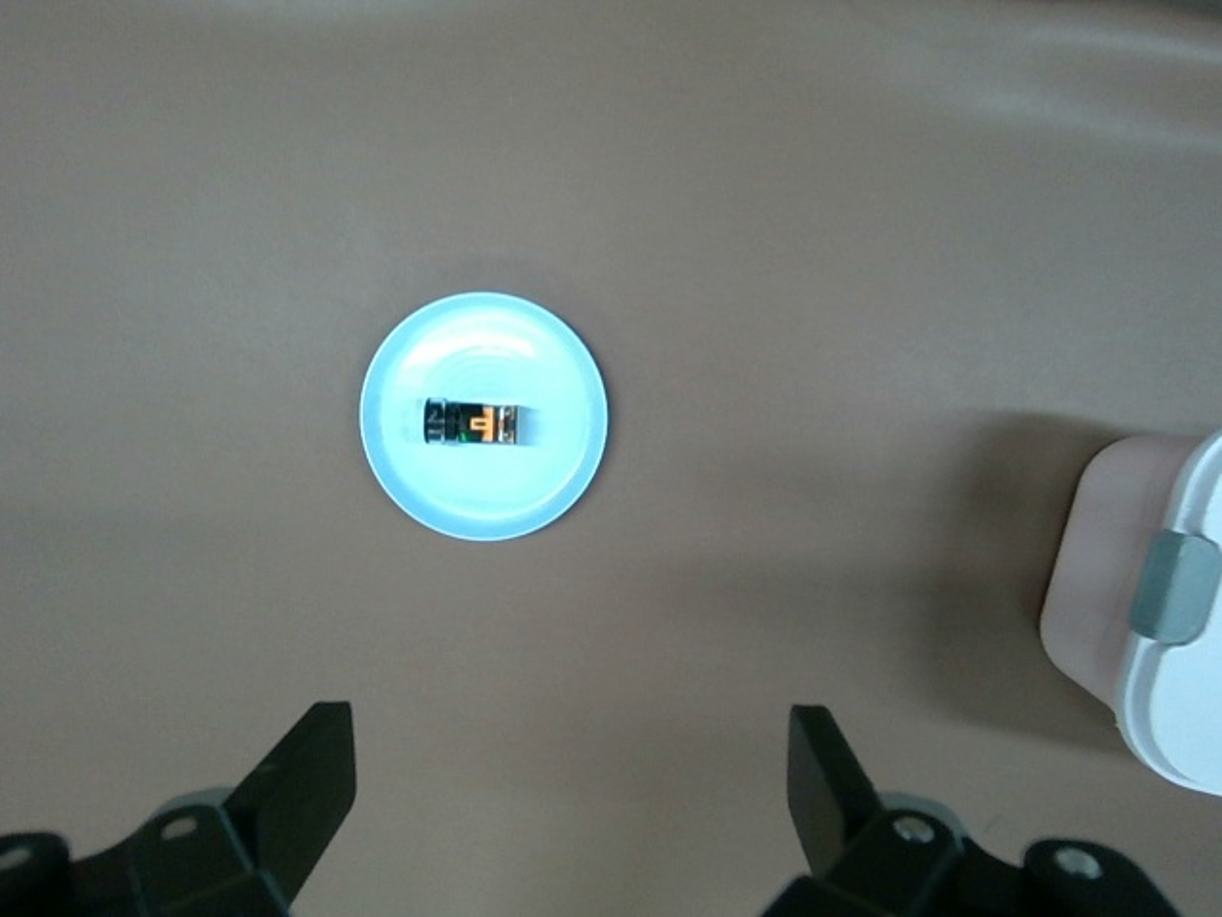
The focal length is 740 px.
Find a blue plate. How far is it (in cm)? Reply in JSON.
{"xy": [485, 348], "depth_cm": 55.9}
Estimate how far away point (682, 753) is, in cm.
59.9
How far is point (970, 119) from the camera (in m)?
0.551
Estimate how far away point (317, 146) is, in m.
0.550
